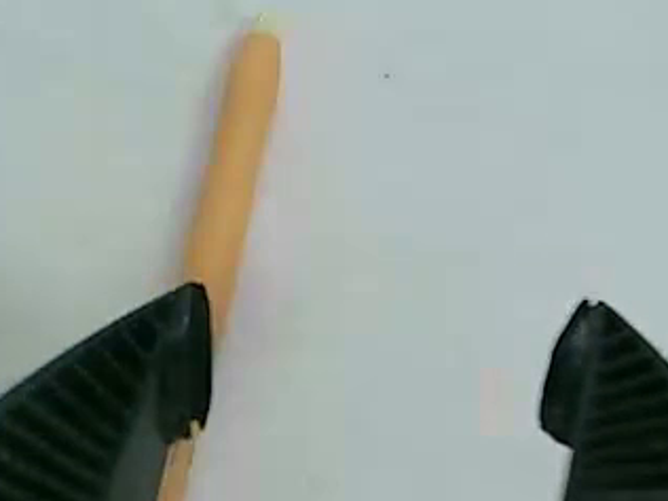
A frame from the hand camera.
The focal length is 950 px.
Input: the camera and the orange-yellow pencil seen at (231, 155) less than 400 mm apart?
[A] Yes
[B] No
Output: [A] Yes
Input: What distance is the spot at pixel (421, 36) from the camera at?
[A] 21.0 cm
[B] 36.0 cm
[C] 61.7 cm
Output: [A] 21.0 cm
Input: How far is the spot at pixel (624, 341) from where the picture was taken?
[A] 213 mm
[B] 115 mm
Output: [B] 115 mm
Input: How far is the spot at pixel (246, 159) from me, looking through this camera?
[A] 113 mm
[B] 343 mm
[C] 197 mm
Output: [C] 197 mm
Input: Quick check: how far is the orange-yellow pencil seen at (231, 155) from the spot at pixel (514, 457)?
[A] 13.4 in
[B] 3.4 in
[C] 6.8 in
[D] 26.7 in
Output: [B] 3.4 in
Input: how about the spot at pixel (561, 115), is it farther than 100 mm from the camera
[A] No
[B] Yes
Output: [B] Yes
